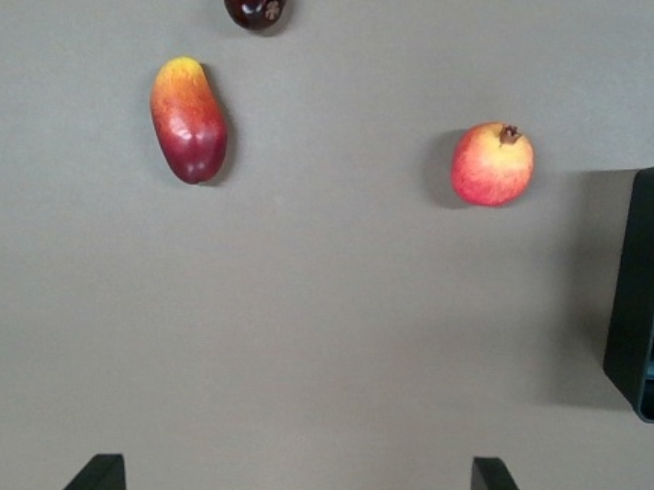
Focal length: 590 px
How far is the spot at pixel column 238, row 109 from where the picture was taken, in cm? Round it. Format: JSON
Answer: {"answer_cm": 61}
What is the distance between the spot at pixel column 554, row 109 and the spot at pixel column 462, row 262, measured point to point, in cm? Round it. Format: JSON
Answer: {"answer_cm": 18}
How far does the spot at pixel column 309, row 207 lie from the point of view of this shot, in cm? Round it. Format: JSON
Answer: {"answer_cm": 62}
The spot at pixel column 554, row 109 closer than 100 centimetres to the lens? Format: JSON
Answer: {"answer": true}
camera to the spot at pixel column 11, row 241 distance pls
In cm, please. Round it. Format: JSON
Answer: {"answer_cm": 64}
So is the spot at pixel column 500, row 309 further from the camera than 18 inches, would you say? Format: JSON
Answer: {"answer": true}
